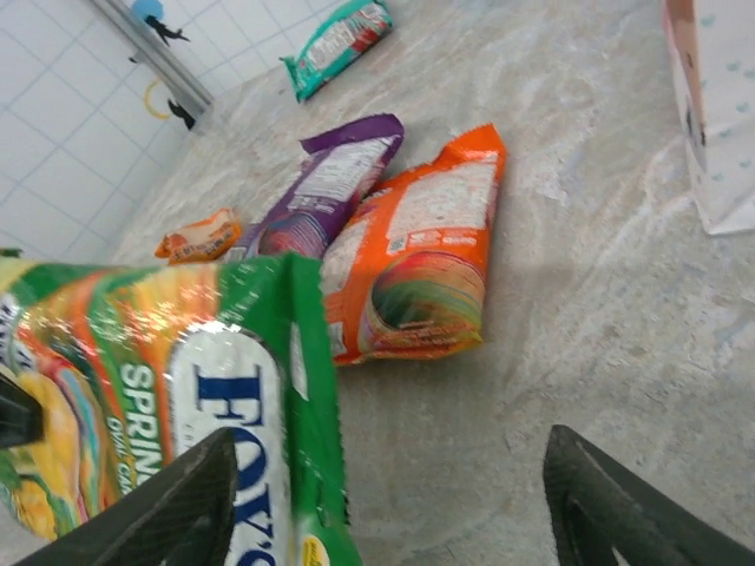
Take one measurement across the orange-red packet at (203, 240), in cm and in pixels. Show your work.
Physical size ≈ 7.5 cm
Edges: (168, 257), (240, 223)
Apparent size = √((240 − 168)² + (257 − 223)²) = 80 px
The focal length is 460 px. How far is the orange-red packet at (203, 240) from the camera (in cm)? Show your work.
Distance from the camera = focal length × physical size / apparent size = 460 × 7.5 / 80 = 43.1 cm
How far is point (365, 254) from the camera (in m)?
0.272
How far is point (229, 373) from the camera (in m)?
0.127
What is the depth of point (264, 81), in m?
0.728
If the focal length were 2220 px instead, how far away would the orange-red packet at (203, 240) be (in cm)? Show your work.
Distance from the camera = focal length × physical size / apparent size = 2220 × 7.5 / 80 = 208.1 cm
